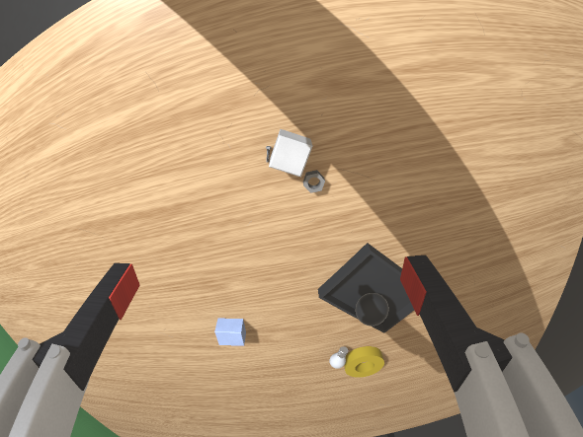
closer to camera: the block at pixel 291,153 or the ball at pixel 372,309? The block
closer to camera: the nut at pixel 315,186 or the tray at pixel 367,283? The nut
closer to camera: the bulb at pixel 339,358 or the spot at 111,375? The bulb at pixel 339,358
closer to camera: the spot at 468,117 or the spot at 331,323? The spot at 468,117
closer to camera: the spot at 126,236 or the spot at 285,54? The spot at 285,54
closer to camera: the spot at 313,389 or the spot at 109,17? The spot at 109,17
